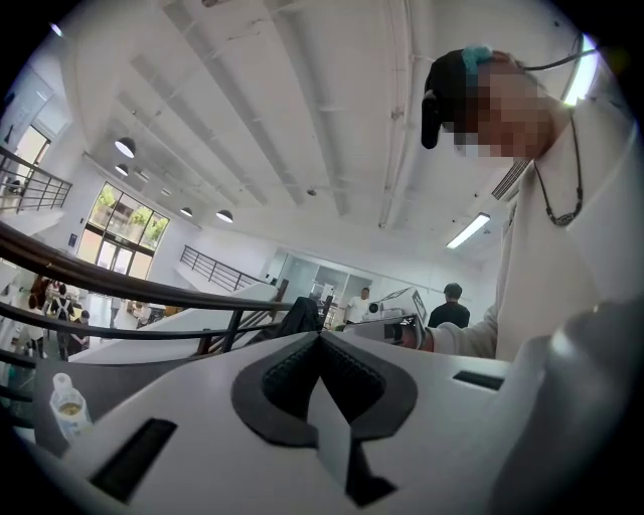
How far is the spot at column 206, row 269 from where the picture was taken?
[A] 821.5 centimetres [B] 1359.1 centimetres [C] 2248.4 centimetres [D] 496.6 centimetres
[D] 496.6 centimetres
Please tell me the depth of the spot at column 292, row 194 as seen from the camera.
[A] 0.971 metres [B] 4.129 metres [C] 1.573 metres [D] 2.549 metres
[B] 4.129 metres
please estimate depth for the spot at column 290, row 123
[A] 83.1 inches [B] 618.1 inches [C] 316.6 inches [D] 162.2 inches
[A] 83.1 inches
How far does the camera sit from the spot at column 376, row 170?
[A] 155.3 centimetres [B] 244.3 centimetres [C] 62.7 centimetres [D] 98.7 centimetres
[B] 244.3 centimetres
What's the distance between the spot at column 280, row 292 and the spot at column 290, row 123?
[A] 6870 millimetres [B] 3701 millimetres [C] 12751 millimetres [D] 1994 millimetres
[B] 3701 millimetres
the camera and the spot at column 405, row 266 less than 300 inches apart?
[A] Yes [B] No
[A] Yes
